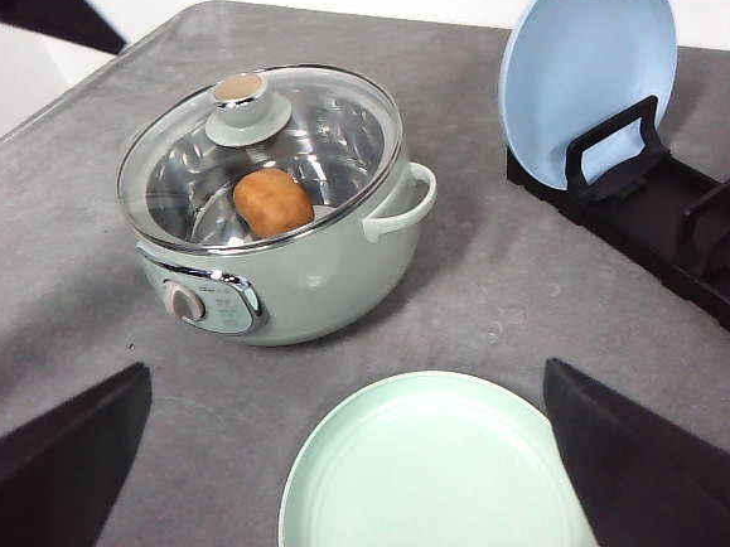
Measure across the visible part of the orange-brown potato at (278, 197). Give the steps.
Actual size ≈ 5.9 cm
Opposite edges: (242, 216), (301, 187)
Size in the image = sqrt((301 - 242)^2 + (216 - 187)^2) = 66 px
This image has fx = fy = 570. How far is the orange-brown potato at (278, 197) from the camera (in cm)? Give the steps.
Distance from the camera = focal length * actual size / size in the image = 570 * 5.9 / 66 = 51.0 cm
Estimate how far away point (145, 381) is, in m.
0.105
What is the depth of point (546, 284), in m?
0.495
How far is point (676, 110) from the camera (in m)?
0.615
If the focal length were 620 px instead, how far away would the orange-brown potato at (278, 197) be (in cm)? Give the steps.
Distance from the camera = focal length * actual size / size in the image = 620 * 5.9 / 66 = 55.4 cm
